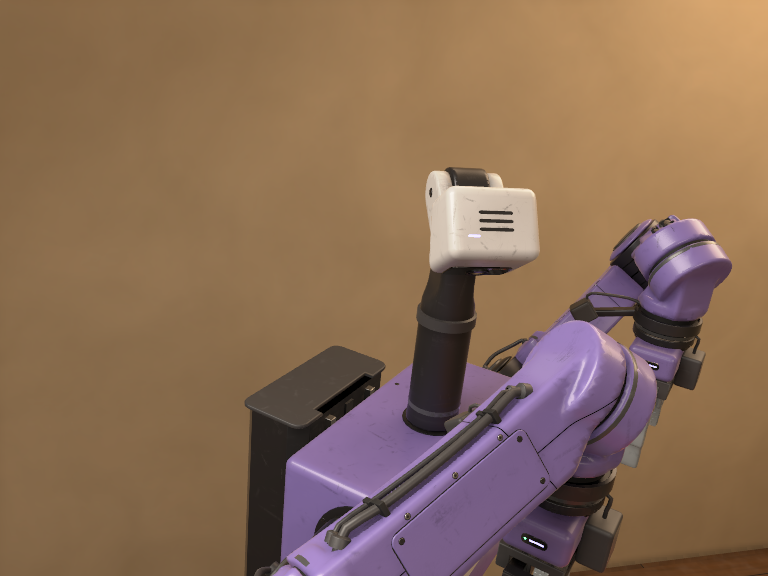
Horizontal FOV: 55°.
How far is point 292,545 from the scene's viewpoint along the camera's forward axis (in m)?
0.792

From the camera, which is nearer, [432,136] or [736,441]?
[432,136]

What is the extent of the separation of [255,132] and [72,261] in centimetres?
49.2

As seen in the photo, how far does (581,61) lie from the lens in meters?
1.729

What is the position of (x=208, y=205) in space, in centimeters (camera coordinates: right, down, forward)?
(-39.2, -18.4, 164.0)

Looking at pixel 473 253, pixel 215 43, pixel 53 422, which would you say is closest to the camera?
pixel 473 253

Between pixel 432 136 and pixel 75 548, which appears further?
pixel 75 548

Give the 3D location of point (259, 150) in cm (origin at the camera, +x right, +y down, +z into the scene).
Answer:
(-27.5, -30.3, 162.0)

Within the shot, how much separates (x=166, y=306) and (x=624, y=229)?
1.183 meters

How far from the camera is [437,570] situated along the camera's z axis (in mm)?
421

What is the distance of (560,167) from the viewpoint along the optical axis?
1.824 m

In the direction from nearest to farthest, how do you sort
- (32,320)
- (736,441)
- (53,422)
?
(32,320), (53,422), (736,441)

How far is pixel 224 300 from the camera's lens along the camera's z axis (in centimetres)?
173.8

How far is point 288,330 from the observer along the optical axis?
5.941 ft

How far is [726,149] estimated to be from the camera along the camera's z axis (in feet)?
6.319

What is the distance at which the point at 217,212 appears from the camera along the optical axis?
165.1 centimetres

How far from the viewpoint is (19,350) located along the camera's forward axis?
1.660 meters

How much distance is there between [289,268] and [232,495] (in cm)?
66.1

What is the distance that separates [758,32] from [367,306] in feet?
3.876

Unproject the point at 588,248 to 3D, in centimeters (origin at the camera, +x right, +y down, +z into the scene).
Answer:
(54.0, -10.4, 193.8)

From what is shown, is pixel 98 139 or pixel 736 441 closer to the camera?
pixel 98 139

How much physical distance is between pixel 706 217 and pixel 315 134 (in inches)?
43.28

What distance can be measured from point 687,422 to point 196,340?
1515 millimetres
